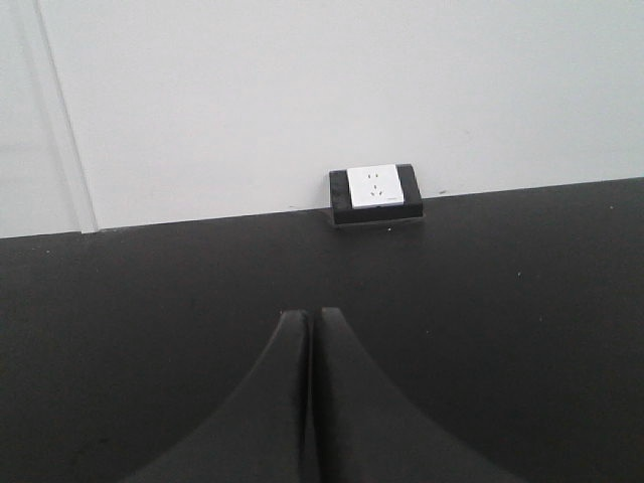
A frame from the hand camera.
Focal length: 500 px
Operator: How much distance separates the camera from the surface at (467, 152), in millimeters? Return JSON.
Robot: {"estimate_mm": 866}
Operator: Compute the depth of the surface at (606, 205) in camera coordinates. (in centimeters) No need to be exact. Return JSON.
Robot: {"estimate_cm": 79}
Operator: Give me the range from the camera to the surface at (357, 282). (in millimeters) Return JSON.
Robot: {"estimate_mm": 626}
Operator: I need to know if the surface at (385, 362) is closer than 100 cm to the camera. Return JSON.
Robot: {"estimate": true}
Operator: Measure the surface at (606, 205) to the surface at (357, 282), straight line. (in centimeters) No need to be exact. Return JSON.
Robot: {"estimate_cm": 44}
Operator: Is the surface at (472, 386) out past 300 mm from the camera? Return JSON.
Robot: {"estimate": true}
